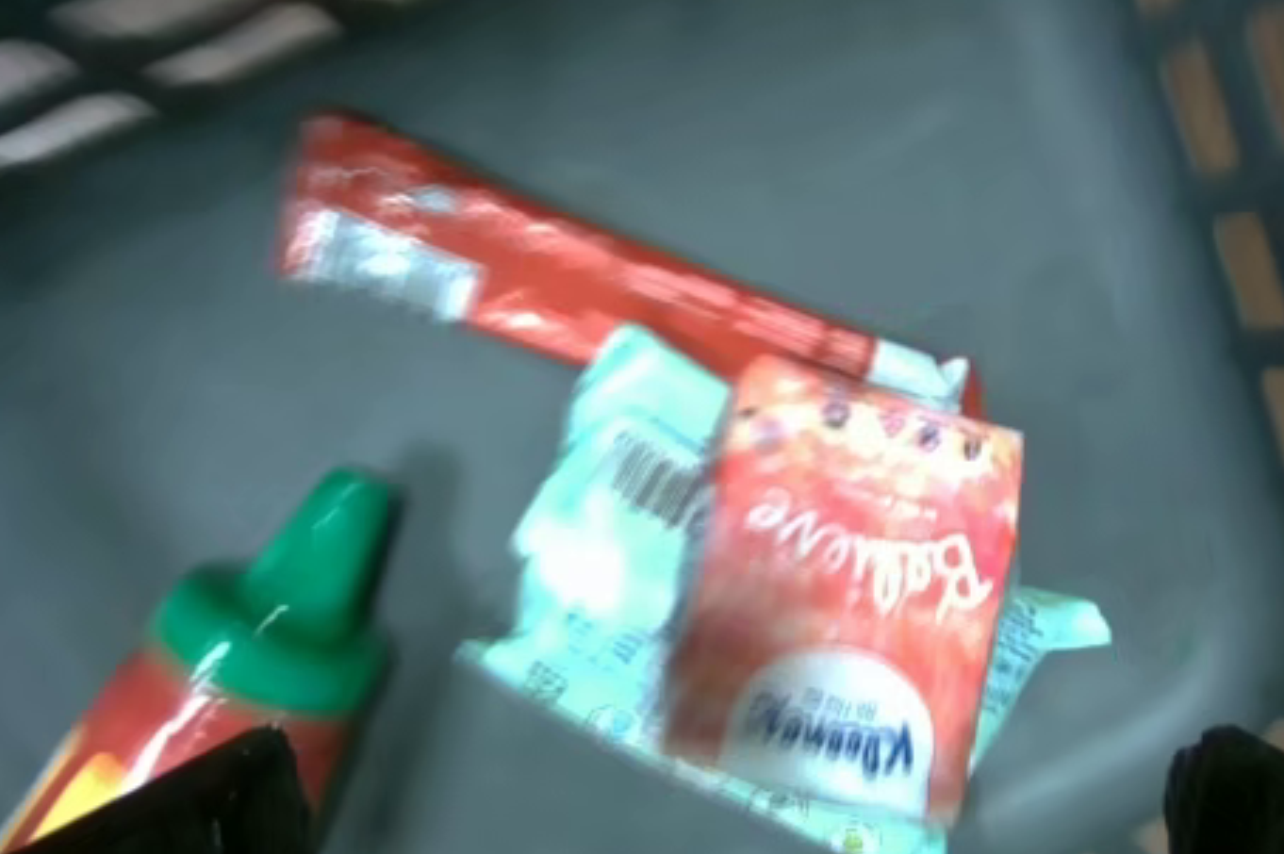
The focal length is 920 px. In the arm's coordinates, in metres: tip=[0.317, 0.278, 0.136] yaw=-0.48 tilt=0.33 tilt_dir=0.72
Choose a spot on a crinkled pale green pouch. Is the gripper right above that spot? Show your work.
Crinkled pale green pouch: at (615, 516)
Spot straight below the gripper: (701, 600)
Error right in the picture ≈ -0.015 m
Error up in the picture ≈ 0.008 m
Picture right, in the arm's axes = (cos(yaw), sin(yaw)) = (cos(-0.48), sin(-0.48)) = (0.887, -0.462)
Picture up, in the arm's axes = (-sin(yaw), cos(yaw)) = (0.462, 0.887)
Move = error right · picture right + error up · picture up = -0.015 · (0.887, -0.462) + 0.008 · (0.462, 0.887) = (-0.010, 0.014) m
Goal = tip + move = (0.317, 0.278) + (-0.010, 0.014) = (0.307, 0.292) m
Length of the move = √((-0.010)² + 0.014²) = 0.017 m
Lined up (within 0.02 m)? 0.017 < 0.02, so yes
